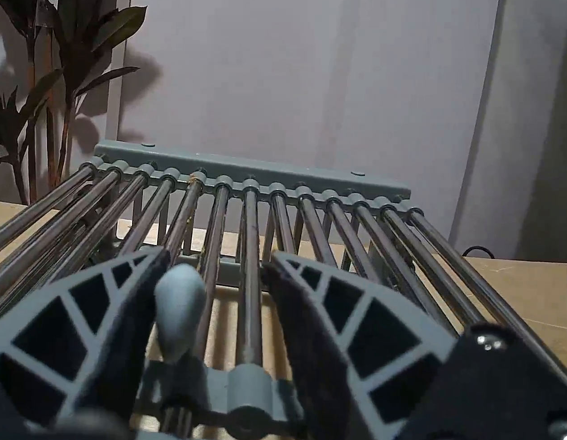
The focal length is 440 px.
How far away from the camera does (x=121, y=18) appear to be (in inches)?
47.63

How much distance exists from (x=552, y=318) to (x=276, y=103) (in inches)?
55.22

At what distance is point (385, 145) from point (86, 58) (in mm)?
1053

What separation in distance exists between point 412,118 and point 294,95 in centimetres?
43.3

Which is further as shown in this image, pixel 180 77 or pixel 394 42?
pixel 180 77

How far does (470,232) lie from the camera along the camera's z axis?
76.15 inches

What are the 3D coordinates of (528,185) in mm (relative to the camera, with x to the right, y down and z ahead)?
(1053, -128, 1896)

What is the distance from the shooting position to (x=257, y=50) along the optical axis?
154.7 cm

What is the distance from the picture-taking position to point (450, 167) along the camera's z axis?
5.334ft

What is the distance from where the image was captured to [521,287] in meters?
0.388

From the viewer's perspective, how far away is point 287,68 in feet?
5.210

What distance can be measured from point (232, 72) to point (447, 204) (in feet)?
3.082

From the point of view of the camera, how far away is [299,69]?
159.4 cm

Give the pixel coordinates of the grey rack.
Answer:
[283, 221]

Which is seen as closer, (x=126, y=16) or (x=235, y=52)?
(x=126, y=16)

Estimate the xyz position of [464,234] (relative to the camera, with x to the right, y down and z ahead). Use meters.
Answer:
(0.773, 0.073, 1.933)

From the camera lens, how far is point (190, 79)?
1555mm

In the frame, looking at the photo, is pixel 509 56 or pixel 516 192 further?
pixel 516 192
